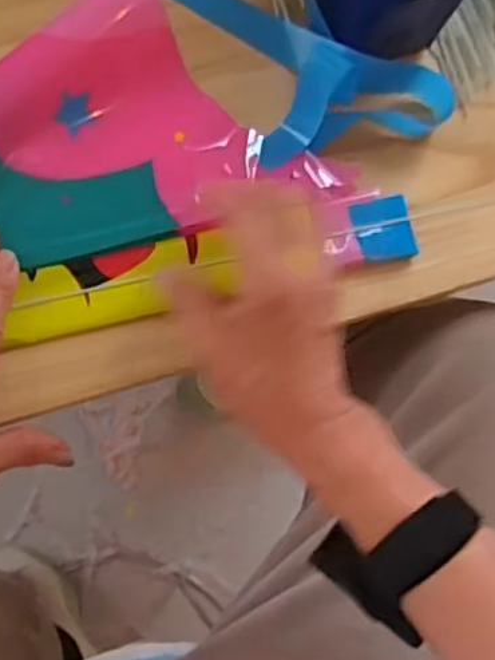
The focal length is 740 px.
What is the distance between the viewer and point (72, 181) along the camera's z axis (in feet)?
1.482

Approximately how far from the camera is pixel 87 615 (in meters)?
0.875

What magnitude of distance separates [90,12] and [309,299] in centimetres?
22.6

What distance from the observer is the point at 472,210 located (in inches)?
20.12

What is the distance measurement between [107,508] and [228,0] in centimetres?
62.3

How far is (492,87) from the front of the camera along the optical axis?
0.532 meters

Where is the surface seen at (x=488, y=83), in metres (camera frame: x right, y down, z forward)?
(0.159, -0.164, 0.531)

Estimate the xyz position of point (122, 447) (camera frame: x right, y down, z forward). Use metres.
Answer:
(-0.160, 0.149, 0.919)

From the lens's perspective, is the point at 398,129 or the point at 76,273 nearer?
the point at 76,273

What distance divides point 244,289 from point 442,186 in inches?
7.80

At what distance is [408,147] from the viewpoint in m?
0.518

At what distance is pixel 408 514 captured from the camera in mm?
348

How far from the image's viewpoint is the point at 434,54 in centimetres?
52.5

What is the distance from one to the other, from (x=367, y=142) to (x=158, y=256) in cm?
16.3

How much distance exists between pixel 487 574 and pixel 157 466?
62.3 centimetres

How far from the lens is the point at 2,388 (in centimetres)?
41.8

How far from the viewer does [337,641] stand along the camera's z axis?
41.8 cm

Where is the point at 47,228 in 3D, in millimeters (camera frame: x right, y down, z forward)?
(-122, -61, 440)

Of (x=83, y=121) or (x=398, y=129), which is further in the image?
(x=398, y=129)

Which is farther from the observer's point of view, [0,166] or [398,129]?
[398,129]

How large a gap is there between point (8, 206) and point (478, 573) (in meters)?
0.321
